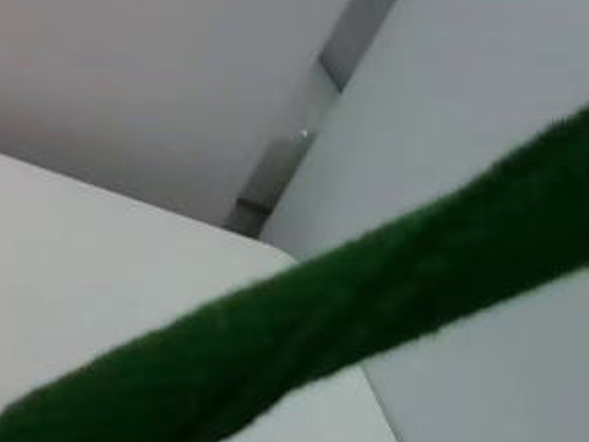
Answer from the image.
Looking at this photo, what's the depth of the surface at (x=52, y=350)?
Roughly 52.5 cm from the viewpoint.
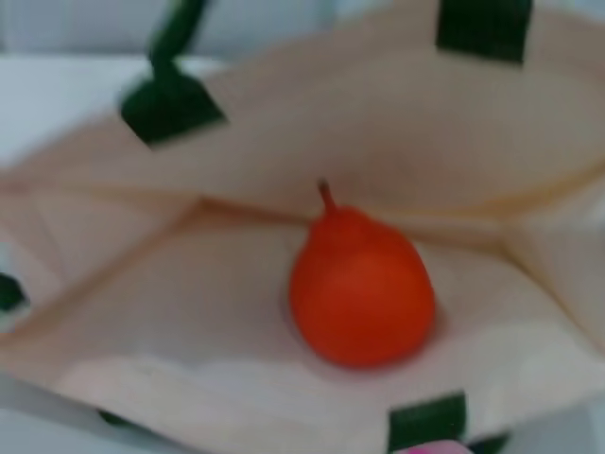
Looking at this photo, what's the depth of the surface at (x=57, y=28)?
Roughly 66.9 cm from the viewpoint.
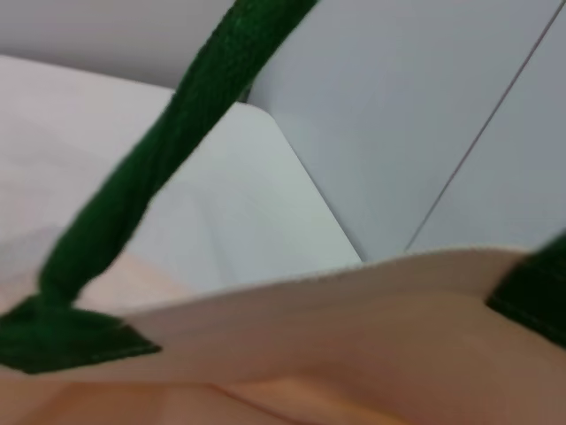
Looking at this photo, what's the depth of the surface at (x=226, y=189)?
Roughly 54.0 cm from the viewpoint.
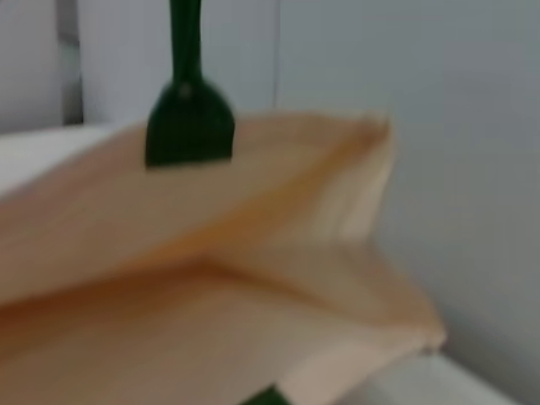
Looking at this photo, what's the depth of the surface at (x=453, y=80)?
Roughly 46.4 cm from the viewpoint.
